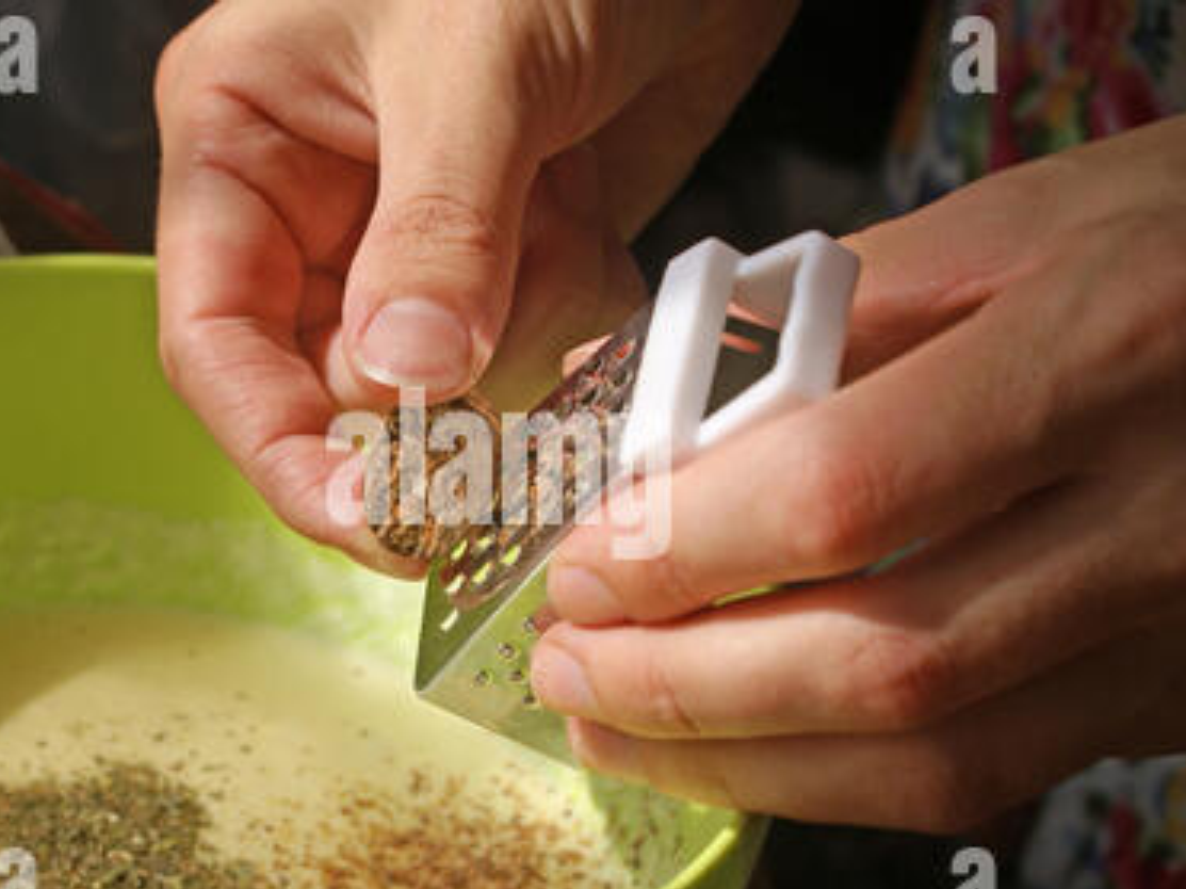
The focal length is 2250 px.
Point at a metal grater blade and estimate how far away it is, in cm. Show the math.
Location: (519, 554)
Edges: (445, 708), (730, 321)
Span in pixels = √((730 − 445)² + (708 − 321)²) = 481 px
Physical span ≈ 7.4 cm
Distance from the camera = focal length × physical span / span in pixels = 2250 × 7.4 / 481 = 34.6 cm
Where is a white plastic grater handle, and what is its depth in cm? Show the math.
Location: (698, 337)
Edges: (621, 449), (842, 247)
Span in pixels = √((842 − 621)² + (449 − 247)²) = 299 px
Physical span ≈ 4.0 cm
Distance from the camera = focal length × physical span / span in pixels = 2250 × 4.0 / 299 = 30.1 cm
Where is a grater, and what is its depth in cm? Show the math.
Location: (647, 423)
Edges: (423, 698), (813, 231)
Span in pixels = √((813 − 423)² + (698 − 231)²) = 608 px
Physical span ≈ 8.4 cm
Distance from the camera = focal length × physical span / span in pixels = 2250 × 8.4 / 608 = 31.1 cm
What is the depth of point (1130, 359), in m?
0.299
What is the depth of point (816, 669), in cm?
31.6
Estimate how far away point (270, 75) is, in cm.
40.8
